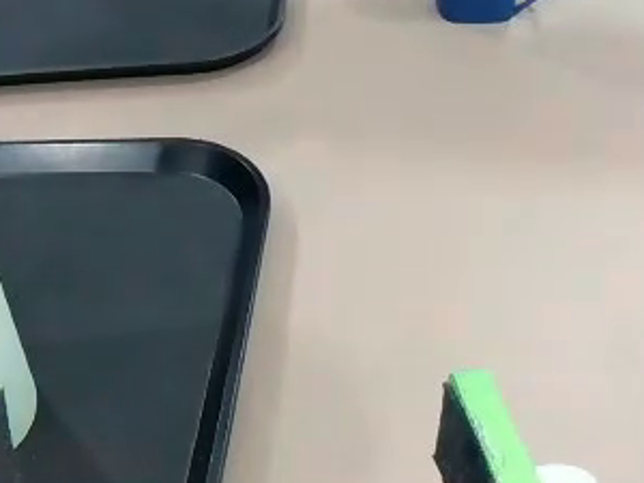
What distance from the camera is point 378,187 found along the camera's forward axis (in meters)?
0.386

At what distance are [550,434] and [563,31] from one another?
0.331 meters

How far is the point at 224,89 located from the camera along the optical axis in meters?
0.466

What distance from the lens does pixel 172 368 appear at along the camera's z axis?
29.9 centimetres

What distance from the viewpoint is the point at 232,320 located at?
12.18 inches

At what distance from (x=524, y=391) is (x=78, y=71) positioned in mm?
344

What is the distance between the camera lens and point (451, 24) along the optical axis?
520mm

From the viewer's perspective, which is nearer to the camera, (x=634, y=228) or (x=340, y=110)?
(x=634, y=228)

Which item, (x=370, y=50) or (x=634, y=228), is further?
(x=370, y=50)

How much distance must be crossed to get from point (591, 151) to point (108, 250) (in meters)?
0.256

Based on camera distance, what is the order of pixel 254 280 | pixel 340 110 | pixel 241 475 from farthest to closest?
pixel 340 110 > pixel 254 280 > pixel 241 475

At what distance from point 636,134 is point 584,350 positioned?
0.552ft

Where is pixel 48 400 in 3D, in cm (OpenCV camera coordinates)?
(-10.5, 6.3, 28.6)

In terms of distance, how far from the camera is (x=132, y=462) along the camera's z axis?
0.265 m

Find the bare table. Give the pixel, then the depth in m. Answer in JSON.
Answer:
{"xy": [617, 232], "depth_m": 0.352}

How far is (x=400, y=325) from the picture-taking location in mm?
316

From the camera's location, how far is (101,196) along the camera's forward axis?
384 millimetres

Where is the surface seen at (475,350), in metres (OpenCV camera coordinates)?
(0.061, 0.044, 0.305)
